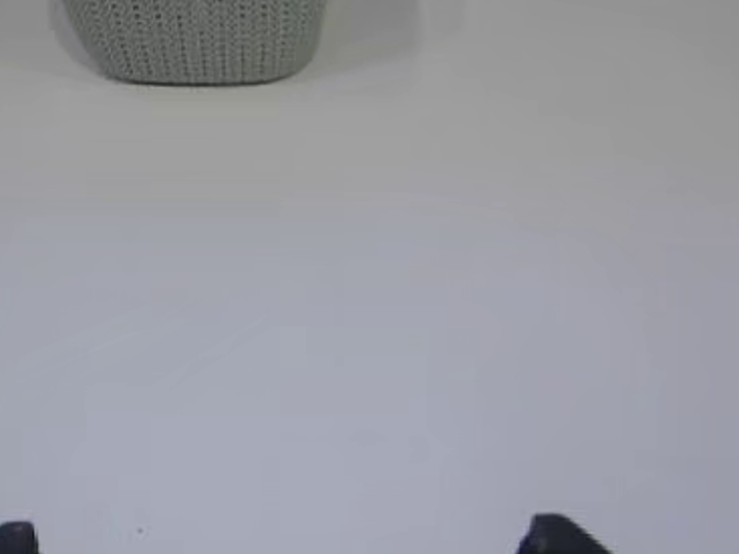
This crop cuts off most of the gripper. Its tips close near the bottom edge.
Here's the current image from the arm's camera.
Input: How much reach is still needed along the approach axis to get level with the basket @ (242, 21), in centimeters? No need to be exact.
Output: 42 centimeters
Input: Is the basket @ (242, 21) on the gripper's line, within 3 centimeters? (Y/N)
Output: Y
